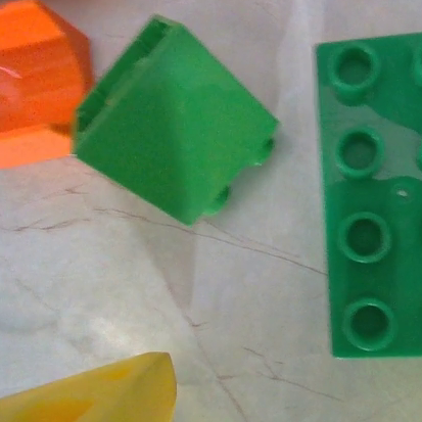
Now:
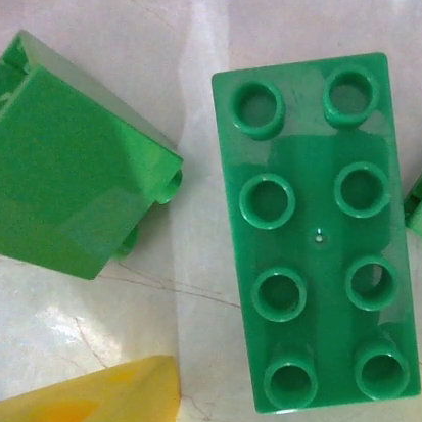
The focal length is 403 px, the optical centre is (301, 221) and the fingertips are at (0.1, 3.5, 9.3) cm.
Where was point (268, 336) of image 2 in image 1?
[348, 282]
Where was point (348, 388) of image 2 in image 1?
out of view
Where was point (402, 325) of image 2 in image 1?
out of view
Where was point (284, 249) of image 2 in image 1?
[370, 197]
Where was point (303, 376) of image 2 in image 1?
[382, 320]
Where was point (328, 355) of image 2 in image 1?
[406, 303]
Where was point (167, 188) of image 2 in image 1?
[259, 153]
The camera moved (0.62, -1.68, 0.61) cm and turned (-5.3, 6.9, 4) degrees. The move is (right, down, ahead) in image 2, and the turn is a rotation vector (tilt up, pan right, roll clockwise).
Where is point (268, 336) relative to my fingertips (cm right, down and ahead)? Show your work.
In image 1: (348, 282)
Lens distortion: small
With the camera's turn undone = (348, 282) rotated by (5.3, -6.9, -4) degrees = (302, 242)
Shift in y = 242 − 336 = -94 px
Pixels from centre = 242 − 221 = 21 px
Depth = (focal length × move down − pixels from centre × move ahead) / shift = (403 × (-1.68) − 21 × 0.61) / (-94) = (-677.04 − 12.81) / (-94) = -689.85 / (-94) = 7.3 cm
Right of the camera = (x − centre x) × depth / focal length = (268 − 301) × 7.3 / 403 = -0.6 cm
Down from the camera = (y − centre y) × depth / focal length = (336 − 221) × 7.3 / 403 = 2.1 cm
Offset = (right, down, depth) − fingertips = (-0.6, 2.1, 7.3) − (0.1, 3.5, 9.3) = (-0.7, -1.4, -2.0) cm
If I closed now, would that point be between the fingertips? no
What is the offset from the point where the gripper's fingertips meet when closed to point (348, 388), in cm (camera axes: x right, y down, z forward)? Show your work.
In image 1: out of view, so can't triangulate
Estimated depth ≈ 7.4 cm
Right of the camera = (x − centre x) × depth / focal length = (348 − 301) × 7.4 / 403 = 0.9 cm
Down from the camera = (y − centre y) × depth / focal length = (388 − 221) × 7.4 / 403 = 3.1 cm
Offset = (right, down, depth) − fingertips = (0.9, 3.1, 7.4) − (0.1, 3.5, 9.3) = (0.8, -0.4, -1.9) cm
If I closed now, would that point be between the fingertips? maybe
